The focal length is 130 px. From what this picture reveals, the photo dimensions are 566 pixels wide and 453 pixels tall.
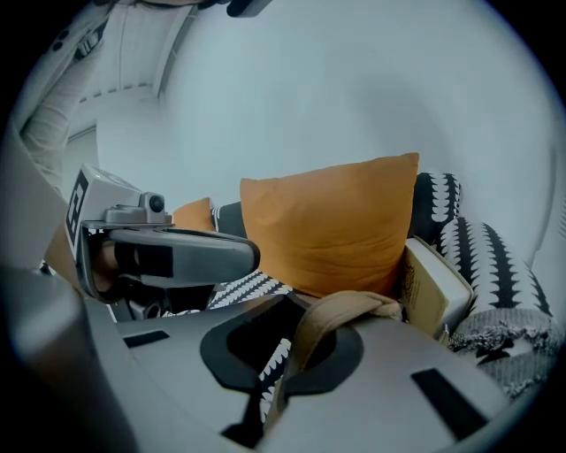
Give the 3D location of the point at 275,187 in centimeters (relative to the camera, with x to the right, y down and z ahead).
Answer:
(-2.3, -12.4, 38.4)

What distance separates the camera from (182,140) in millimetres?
1140

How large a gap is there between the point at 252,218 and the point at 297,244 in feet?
0.660

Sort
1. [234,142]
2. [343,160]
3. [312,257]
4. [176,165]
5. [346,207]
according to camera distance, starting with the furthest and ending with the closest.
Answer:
[176,165] → [234,142] → [343,160] → [312,257] → [346,207]

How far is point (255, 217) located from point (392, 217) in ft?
1.271

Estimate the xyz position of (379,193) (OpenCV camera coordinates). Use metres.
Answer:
(0.192, -0.071, 0.228)

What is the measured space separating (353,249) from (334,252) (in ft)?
0.142

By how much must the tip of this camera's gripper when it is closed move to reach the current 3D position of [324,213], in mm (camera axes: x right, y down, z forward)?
(99, -88, 186)

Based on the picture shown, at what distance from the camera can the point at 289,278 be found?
425 millimetres

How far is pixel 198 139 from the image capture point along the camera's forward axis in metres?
0.931

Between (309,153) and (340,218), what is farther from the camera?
(309,153)

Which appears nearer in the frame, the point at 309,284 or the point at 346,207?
the point at 346,207

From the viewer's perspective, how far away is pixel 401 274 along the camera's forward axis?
265 mm

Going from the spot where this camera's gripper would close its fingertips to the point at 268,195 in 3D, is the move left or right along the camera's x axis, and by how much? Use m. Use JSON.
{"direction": "left", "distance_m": 0.038}

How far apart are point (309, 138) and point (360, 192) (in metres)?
0.342

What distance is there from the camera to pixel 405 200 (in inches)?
8.18

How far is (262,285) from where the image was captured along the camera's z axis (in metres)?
0.469

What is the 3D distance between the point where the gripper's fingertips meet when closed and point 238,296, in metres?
0.392

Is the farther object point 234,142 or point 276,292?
point 234,142

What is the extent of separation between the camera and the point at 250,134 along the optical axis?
60.3cm

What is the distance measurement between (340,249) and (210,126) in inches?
45.31

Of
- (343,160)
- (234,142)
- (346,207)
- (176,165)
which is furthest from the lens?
(176,165)

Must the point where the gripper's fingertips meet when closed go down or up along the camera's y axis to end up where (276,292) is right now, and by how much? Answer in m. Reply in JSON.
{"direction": "down", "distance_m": 0.162}

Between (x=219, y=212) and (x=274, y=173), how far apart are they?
1.800 feet

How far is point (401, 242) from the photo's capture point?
9.15 inches

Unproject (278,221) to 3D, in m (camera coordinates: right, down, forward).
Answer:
(-0.014, -0.021, 0.377)

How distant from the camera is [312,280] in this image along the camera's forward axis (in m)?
0.363
